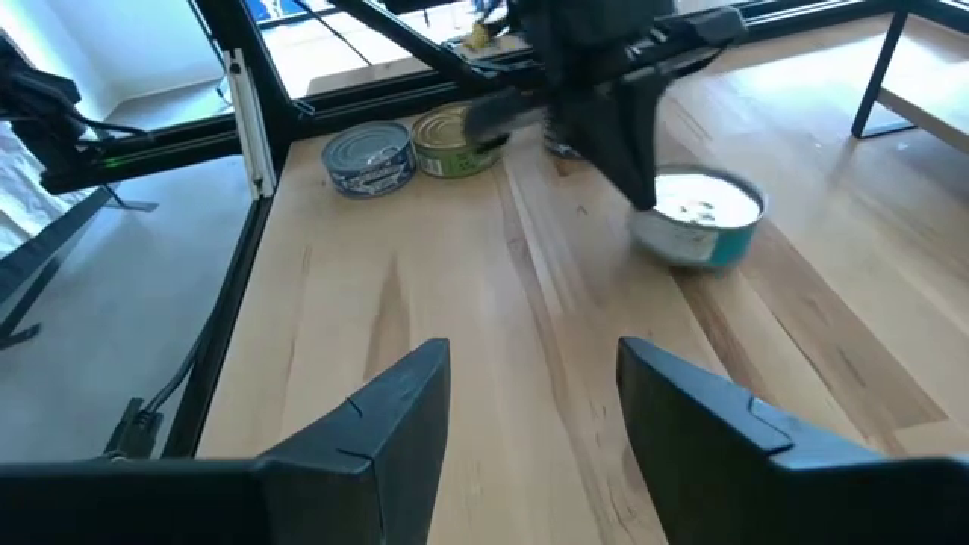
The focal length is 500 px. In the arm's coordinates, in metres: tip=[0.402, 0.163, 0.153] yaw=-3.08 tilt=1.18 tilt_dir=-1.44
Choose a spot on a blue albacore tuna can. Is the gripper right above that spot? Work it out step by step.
Blue albacore tuna can: at (701, 221)
Going straight down, the gripper lands: below the picture
Error right in the picture ≈ 0.099 m
Error up in the picture ≈ 0.182 m
Picture right, in the arm's axes = (cos(yaw), sin(yaw)) = (cos(-3.08), sin(-3.08)) = (-0.998, -0.062)
Picture up, in the arm's axes = (-sin(yaw), cos(yaw)) = (0.062, -0.998)
Move = error right × picture right + error up × picture up = 0.099 × (-0.998, -0.062) + 0.182 × (0.062, -0.998) = (-0.088, -0.188) m
Goal = tip + move = (0.402, 0.163) + (-0.088, -0.188) = (0.314, -0.025) m
Distance to move = √((-0.088)² + (-0.188)²) = 0.208 m
Lined up (within 0.02 m)? 0.208 ≥ 0.02, so no
